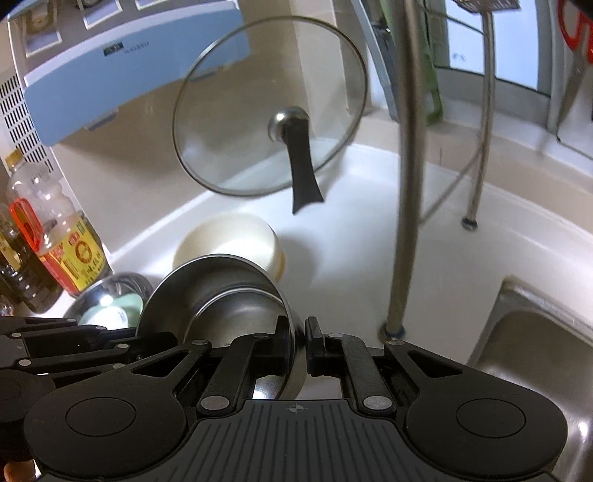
Where along the depth axis is the surface at (380, 261), counting from the camera? No need to be exact.
Answer: Maybe 362 mm.
Which is farther from the spot the photo was taken from, the surface at (251, 291) or the surface at (96, 122)?
Answer: The surface at (96, 122), it's more distant.
Distance between the surface at (380, 261) and the surface at (377, 163) please
No need to be exact.
Answer: 231 mm
how far away is the surface at (417, 305) from the surface at (96, 122)
No need to be exact.
Answer: Just about 438 mm.
